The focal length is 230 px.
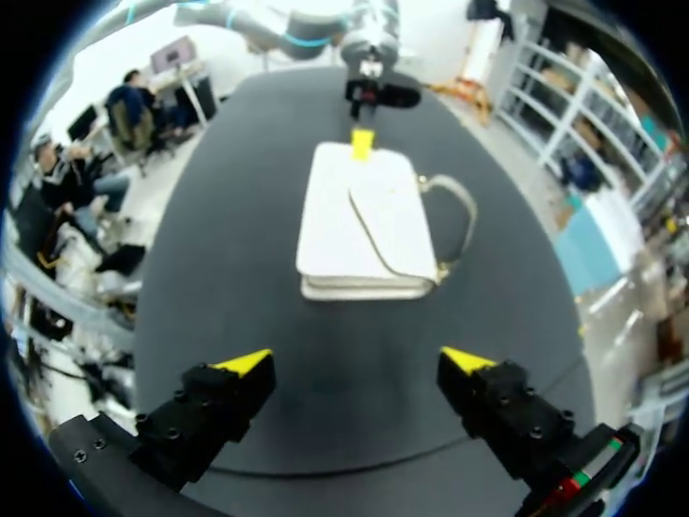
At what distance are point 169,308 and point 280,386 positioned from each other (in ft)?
0.575

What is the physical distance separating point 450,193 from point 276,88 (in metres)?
0.642

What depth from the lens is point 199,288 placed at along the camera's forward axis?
0.234 metres

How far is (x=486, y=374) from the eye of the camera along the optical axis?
0.229 ft

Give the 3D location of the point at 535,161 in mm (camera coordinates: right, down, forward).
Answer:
(2293, -1367, 2006)

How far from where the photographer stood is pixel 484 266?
280 millimetres

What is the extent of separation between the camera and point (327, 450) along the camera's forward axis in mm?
170

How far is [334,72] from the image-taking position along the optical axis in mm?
638

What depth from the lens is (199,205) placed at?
29.4 centimetres

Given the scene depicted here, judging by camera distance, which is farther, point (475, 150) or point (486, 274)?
point (475, 150)

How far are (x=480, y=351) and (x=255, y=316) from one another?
0.844 ft

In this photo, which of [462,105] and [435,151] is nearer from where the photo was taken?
[435,151]

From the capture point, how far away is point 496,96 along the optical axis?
219.6cm

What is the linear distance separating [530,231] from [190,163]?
0.678 m

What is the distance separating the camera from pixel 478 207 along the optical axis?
0.333m

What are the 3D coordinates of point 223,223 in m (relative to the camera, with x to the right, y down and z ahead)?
(-0.185, -0.063, 0.279)

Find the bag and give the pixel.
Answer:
[360,220]

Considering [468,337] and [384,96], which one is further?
[384,96]
